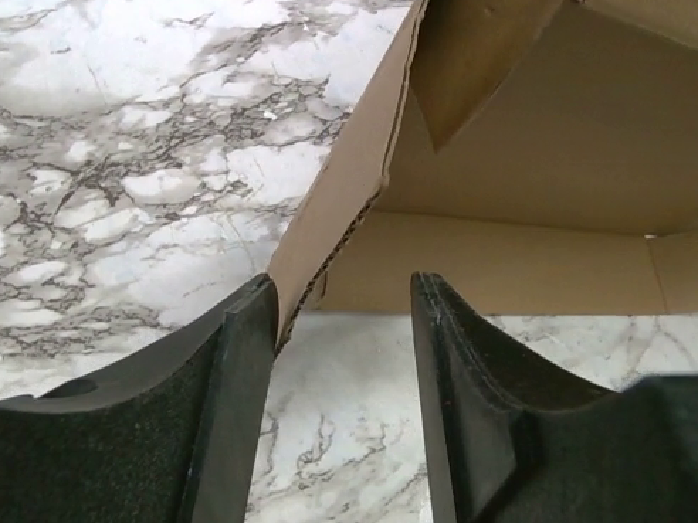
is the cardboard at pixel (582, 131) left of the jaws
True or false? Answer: false
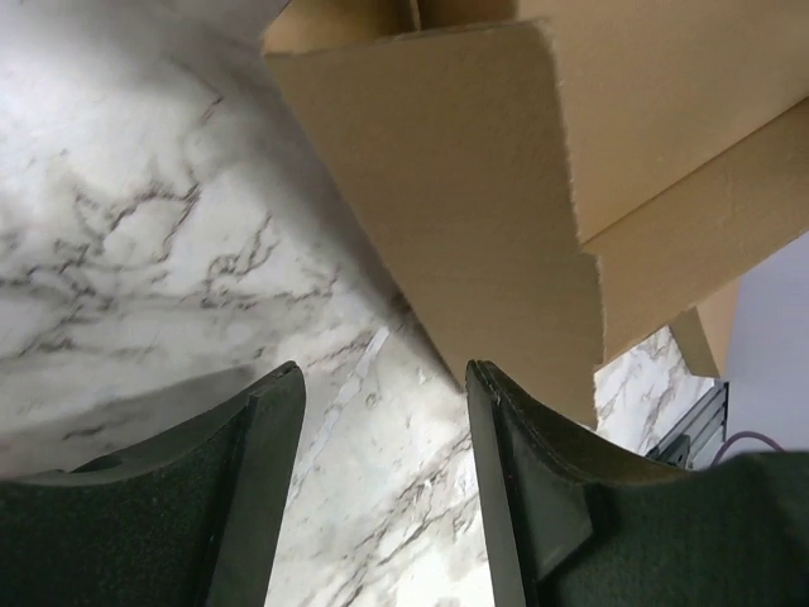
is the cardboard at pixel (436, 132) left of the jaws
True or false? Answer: false
